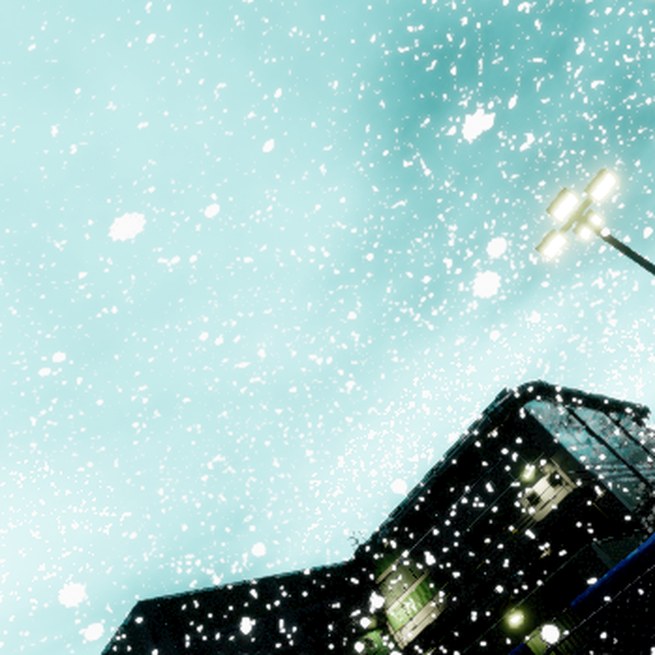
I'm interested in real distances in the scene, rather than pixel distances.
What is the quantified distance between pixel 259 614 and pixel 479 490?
47.3ft

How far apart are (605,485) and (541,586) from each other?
359 inches

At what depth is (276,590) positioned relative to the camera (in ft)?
110

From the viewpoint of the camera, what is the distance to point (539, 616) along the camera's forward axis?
76.4 feet

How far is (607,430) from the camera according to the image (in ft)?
138

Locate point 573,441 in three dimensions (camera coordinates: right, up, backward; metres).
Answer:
(14.27, -6.86, -34.76)

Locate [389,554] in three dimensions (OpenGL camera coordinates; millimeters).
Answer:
(4006, -14889, -37647)

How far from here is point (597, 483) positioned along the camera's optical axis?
1184 inches

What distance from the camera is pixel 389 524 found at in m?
36.1

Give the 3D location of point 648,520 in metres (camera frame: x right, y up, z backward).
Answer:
(16.40, -10.05, -30.25)

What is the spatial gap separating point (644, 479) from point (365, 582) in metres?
18.5

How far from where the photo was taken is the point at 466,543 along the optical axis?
34.1m

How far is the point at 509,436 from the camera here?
33859mm

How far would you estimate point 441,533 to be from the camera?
35.3m

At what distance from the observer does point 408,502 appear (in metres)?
35.9
